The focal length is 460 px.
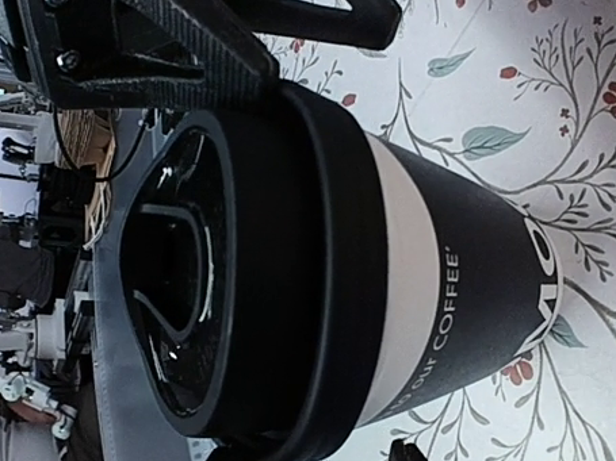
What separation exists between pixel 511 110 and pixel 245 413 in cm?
15.1

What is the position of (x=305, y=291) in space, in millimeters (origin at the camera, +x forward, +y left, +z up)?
(77, 0, -10)

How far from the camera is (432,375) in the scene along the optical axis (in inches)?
3.82

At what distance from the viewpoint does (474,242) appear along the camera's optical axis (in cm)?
10.2

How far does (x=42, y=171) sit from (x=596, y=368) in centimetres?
375.3

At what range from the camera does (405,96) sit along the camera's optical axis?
0.706 ft

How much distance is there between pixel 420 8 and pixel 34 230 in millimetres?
3208

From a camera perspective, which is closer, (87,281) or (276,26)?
(276,26)

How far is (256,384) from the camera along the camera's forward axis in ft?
0.254

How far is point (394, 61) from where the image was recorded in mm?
223

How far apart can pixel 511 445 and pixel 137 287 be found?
0.143m

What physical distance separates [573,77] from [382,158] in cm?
10.7

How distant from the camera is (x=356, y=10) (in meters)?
0.122

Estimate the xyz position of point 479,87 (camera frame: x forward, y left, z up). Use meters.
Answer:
(0.180, -0.073, 0.061)

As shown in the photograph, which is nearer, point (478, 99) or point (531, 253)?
point (531, 253)

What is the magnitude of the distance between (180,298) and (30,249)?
2861 millimetres

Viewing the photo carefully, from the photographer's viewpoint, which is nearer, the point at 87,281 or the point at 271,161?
the point at 271,161

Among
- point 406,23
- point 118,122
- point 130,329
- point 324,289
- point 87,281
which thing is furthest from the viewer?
point 87,281

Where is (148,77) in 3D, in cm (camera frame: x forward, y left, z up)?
(10.5, 3.9, 3.8)

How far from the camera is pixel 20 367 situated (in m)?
0.944

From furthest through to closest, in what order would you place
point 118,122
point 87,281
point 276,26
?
point 87,281, point 118,122, point 276,26

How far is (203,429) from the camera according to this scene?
8.3cm

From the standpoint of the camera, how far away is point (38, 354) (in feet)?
3.056
